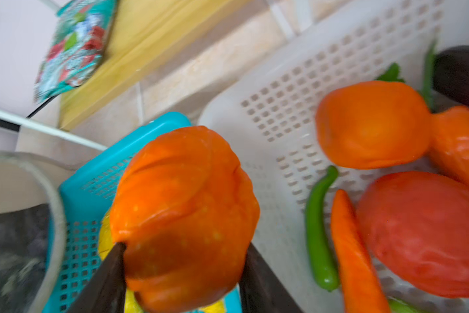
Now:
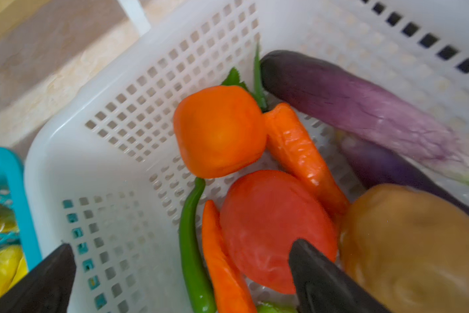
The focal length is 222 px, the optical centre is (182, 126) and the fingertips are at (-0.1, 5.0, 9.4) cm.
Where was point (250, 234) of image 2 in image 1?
[403, 225]
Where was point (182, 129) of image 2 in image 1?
[331, 118]
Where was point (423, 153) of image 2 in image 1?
out of view
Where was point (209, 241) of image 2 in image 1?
[340, 226]
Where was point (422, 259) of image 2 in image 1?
out of view
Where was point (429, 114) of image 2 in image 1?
out of view
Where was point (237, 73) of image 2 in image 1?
[398, 68]
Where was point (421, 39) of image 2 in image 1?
out of view
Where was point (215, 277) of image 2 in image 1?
[343, 257]
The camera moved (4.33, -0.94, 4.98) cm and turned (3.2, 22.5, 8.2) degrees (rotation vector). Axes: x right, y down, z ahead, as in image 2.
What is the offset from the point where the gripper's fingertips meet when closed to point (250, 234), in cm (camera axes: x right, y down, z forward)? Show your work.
Same point in image 1: (403, 225)
Lens distortion: small
Corrected for the turn = (403, 225) rotated by (-3.2, -22.5, -8.2) degrees = (285, 194)
Disparity in y = 194 − 234 = -40 px
Pixels from centre = 194 − 126 = 68 px
Depth = (focal length × move down − pixels from centre × move ahead) / disparity = (222 × (-0.94) − 68 × 4.98) / (-40) = (-208.68 − 338.64) / (-40) = -547.32 / (-40) = 13.7 cm
Right of the camera ≈ 4.3 cm
Down from the camera ≈ 6.3 cm
From the fingertips = (right, down, depth) − fingertips = (4.3, 6.3, 13.7) − (-0.1, 5.0, 9.4) = (4.4, 1.3, 4.3) cm
Would closing now pinch that exact spot? no
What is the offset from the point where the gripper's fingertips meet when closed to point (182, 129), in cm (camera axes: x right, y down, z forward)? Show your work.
Same point in image 1: (331, 118)
Lens distortion: small
Corrected for the turn = (331, 118) rotated by (-3.2, -22.5, -8.2) degrees = (225, 119)
Disparity in x = 225 − 182 = 43 px
Pixels from centre = 225 − 182 = 43 px
Depth = (focal length × move right − pixels from centre × move ahead) / disparity = (222 × 4.33 − 43 × 4.98) / 43 = (961.26 − 214.14) / 43 = 747.12 / 43 = 17.4 cm
Right of the camera = (x − centre x) × depth / focal length = (182 − 182) × 17.4 / 222 = 0.0 cm
Down from the camera = (y − centre y) × depth / focal length = (129 − 126) × 17.4 / 222 = 0.2 cm
From the fingertips = (right, down, depth) − fingertips = (0.0, 0.2, 17.4) − (-0.1, 5.0, 9.4) = (0.1, -4.8, 8.0) cm
Would closing now pinch that exact spot? no
